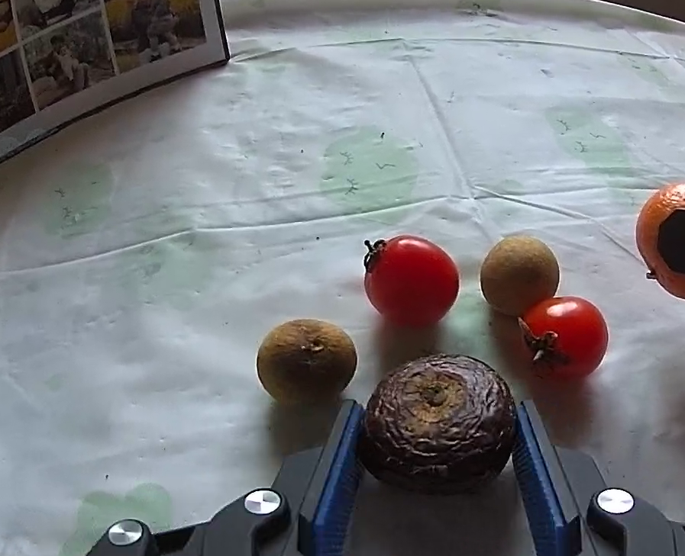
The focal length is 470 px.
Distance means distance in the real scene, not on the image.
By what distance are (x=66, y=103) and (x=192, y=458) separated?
0.276 m

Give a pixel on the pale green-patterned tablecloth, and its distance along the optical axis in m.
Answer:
(516, 118), 0.233 m

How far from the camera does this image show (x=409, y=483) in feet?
0.328

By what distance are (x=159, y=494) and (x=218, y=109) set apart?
214mm

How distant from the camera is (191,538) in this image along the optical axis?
0.252 feet

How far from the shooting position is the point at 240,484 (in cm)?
11.9

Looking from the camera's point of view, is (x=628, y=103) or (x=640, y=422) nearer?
(x=640, y=422)

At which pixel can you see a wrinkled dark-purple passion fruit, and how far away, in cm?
(437, 434), 10.0 cm

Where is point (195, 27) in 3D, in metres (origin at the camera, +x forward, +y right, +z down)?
(0.291, -0.112, -0.177)

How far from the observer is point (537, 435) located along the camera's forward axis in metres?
0.092

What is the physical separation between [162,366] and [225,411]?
1.17 inches

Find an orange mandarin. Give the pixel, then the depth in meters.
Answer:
(681, 204), 0.113 meters

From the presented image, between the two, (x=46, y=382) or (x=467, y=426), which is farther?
(x=46, y=382)

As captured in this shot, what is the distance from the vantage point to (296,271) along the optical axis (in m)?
0.170

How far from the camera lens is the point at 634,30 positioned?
14.26 inches

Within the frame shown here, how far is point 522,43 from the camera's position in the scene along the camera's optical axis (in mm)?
312

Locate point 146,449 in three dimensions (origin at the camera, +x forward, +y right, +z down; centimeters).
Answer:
(12.7, -6.1, 5.0)

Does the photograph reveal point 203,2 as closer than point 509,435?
No

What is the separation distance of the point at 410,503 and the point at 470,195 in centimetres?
12.8

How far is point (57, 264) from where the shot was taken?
7.33 inches
